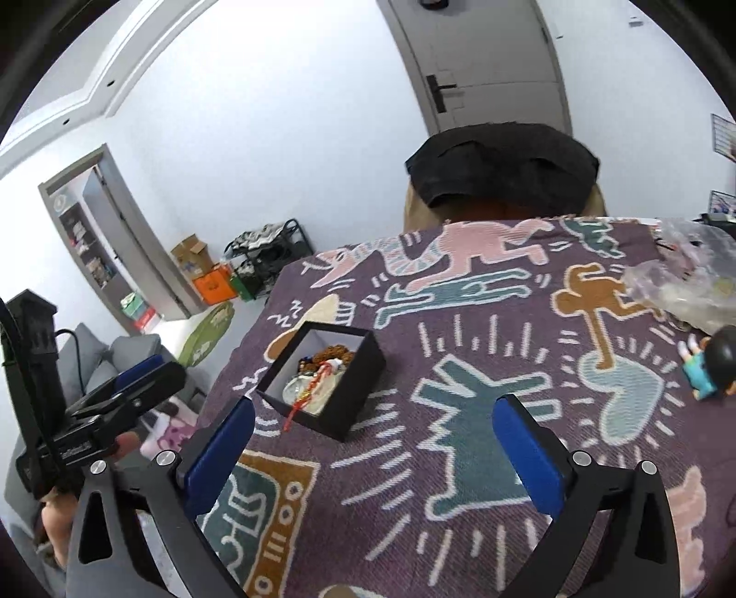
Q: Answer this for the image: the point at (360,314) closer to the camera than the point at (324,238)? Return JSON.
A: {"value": true}
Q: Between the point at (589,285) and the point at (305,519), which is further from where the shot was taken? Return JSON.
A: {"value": "point at (589,285)"}
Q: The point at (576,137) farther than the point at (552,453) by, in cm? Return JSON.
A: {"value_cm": 100.0}
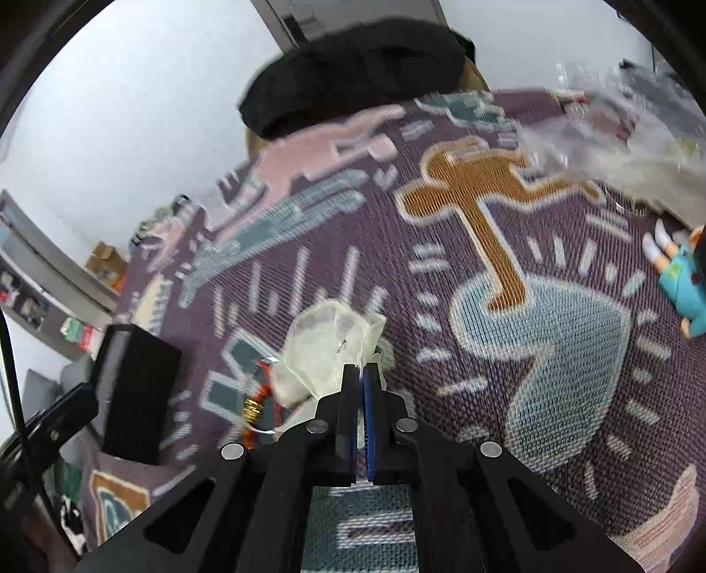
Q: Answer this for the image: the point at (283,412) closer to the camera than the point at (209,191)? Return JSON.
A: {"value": true}
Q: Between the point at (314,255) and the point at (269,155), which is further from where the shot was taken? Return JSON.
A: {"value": "point at (269,155)"}
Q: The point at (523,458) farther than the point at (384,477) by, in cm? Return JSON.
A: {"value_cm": 3.0}
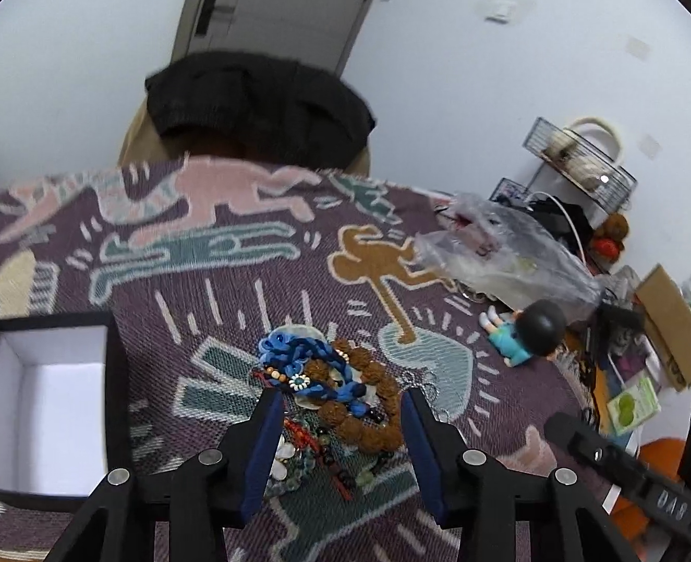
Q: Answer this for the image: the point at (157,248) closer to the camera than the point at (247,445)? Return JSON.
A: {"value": false}
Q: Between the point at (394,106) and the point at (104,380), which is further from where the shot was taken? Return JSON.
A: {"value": "point at (394,106)"}
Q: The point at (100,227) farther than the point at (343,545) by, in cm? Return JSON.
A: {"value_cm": 12.6}
